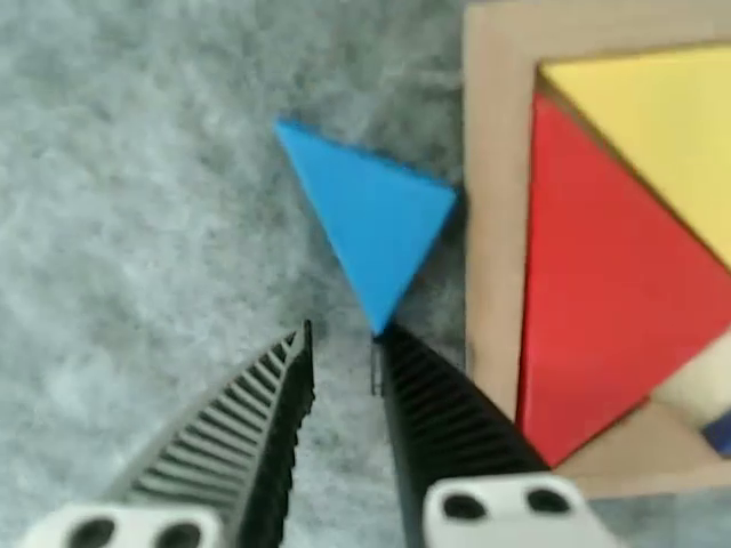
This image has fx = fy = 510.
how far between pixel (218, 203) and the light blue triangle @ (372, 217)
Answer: 3.3 cm
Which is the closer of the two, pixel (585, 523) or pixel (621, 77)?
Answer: pixel (585, 523)
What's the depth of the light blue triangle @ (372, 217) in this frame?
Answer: 9.9 cm
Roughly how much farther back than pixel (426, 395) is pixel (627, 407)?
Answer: 2.7 cm
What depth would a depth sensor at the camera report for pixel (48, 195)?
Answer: 10.6 cm
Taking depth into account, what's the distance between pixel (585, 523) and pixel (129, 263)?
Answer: 9.9 cm
